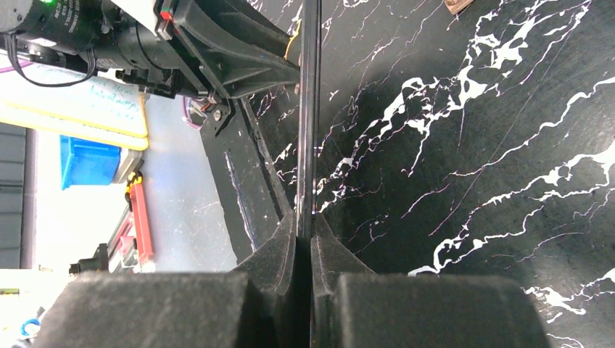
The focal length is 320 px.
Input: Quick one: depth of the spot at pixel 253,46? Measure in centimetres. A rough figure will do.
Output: It's roughly 26 centimetres from the lens.
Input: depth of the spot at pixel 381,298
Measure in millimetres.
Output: Estimated at 33 millimetres.
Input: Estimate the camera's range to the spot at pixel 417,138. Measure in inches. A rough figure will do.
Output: Approximately 11 inches.
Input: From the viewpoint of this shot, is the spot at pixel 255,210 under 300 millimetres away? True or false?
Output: false
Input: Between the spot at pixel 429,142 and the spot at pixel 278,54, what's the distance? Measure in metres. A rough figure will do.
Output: Roughly 0.16 metres in a straight line.
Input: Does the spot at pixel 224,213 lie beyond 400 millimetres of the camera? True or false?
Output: true
